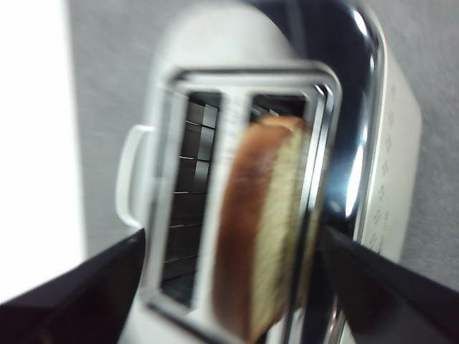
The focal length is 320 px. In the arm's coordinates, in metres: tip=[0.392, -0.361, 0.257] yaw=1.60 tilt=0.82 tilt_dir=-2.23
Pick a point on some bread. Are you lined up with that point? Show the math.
Bread: pixel (259, 220)
Where the gripper would land if lowered vertically: (240, 237)
Error right in the picture ≈ 0.007 m
Error up in the picture ≈ 0.008 m
Picture right, in the arm's axes = (cos(yaw), sin(yaw)) = (cos(1.60), sin(1.60)) = (-0.029, 1.000)
Picture up, in the arm's axes = (-sin(yaw), cos(yaw)) = (-1.000, -0.029)
Move = error right × picture right + error up × picture up = 0.007 × (-0.029, 1.000) + 0.008 × (-1.000, -0.029) = (-0.008, 0.007) m
Goal = tip + move = (0.392, -0.361) + (-0.008, 0.007) = (0.384, -0.354) m
Distance to move = √((-0.008)² + 0.007²) = 0.011 m
Lined up (within 0.02 m)? 0.011 < 0.02, so yes
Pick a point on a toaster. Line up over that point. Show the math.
Toaster: pixel (311, 60)
Where the gripper would land if lowered vertically: (240, 237)
Error right in the picture ≈ 0.016 m
Error up in the picture ≈ 0.088 m
Picture right, in the arm's axes = (cos(yaw), sin(yaw)) = (cos(1.60), sin(1.60)) = (-0.029, 1.000)
Picture up, in the arm's axes = (-sin(yaw), cos(yaw)) = (-1.000, -0.029)
Move = error right × picture right + error up × picture up = 0.016 × (-0.029, 1.000) + 0.088 × (-1.000, -0.029) = (-0.088, 0.013) m
Goal = tip + move = (0.392, -0.361) + (-0.088, 0.013) = (0.304, -0.348) m
Distance to move = √((-0.088)² + 0.013²) = 0.089 m
Lined up before the move (within 0.02 m)? 0.089 ≥ 0.02, so no
